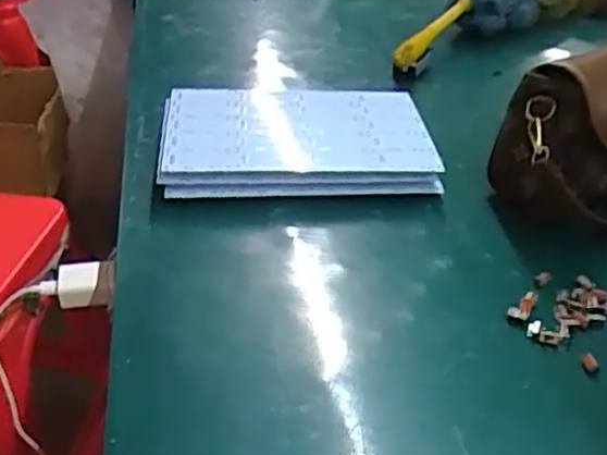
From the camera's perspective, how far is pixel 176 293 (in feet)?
1.714

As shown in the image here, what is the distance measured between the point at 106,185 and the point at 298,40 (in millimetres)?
691

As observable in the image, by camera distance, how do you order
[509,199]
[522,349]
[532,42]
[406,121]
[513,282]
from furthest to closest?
[532,42] > [406,121] > [509,199] > [513,282] > [522,349]

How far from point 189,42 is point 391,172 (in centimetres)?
39.8

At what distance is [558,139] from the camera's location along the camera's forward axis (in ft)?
1.948

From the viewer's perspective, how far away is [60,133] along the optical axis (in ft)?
5.040

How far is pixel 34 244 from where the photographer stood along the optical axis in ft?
3.347

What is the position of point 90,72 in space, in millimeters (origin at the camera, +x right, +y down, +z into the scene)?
(-424, -309, 1510)

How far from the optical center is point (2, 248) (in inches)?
38.98

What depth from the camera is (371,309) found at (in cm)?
52.5

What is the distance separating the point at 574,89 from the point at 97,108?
112.5 cm

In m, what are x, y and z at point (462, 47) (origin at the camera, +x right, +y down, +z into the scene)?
(0.207, -0.233, 0.975)

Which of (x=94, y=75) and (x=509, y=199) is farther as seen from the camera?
(x=94, y=75)

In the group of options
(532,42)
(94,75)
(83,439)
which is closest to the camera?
(532,42)

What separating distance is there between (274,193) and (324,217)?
47 mm

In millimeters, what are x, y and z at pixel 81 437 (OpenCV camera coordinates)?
(-340, 320, 1142)

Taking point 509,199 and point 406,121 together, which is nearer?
point 509,199

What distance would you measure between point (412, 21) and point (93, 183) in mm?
781

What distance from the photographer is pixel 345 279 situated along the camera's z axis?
0.554 m

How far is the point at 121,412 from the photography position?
0.439 meters

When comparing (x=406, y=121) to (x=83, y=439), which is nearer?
(x=406, y=121)

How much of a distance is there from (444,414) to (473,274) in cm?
14.4

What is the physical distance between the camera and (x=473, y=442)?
0.432m
